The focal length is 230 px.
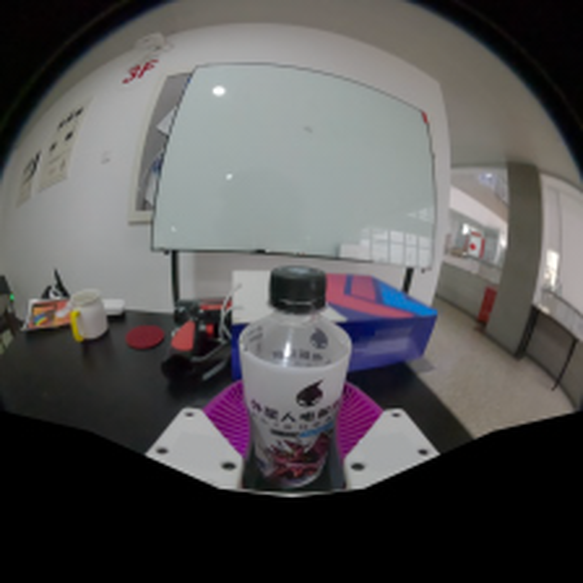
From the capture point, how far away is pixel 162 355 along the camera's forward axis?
1.152 ft

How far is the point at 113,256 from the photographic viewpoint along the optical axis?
1.048 m

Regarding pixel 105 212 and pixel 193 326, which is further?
pixel 105 212

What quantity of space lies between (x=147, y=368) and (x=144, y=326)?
0.484 feet

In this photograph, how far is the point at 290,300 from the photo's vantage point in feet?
0.337

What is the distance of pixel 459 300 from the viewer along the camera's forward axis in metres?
3.694

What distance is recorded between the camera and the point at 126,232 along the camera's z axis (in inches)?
40.54

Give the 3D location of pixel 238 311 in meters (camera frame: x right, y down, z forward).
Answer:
(-0.085, 0.032, 0.354)

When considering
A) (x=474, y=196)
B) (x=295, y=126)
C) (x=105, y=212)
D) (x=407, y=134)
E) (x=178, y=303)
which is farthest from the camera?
(x=474, y=196)

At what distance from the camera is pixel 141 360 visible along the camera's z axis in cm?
32.0

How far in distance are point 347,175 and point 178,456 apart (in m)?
0.923

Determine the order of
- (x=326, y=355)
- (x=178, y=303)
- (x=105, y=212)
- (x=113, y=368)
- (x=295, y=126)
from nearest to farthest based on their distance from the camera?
(x=326, y=355)
(x=113, y=368)
(x=178, y=303)
(x=295, y=126)
(x=105, y=212)

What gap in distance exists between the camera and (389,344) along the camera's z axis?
39.2 centimetres

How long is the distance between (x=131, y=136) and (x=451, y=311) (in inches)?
188.58

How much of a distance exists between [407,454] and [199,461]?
0.081 m

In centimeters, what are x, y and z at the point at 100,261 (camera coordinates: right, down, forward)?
(-120.9, -18.4, 103.2)

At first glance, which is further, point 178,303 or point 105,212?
point 105,212

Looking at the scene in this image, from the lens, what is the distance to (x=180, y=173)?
671 millimetres

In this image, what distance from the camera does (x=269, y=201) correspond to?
757mm

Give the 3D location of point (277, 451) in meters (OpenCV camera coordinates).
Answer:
(-0.009, 0.098, 0.113)

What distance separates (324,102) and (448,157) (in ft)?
4.000

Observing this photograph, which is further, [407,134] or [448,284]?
[448,284]

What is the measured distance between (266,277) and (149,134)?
1.184 meters
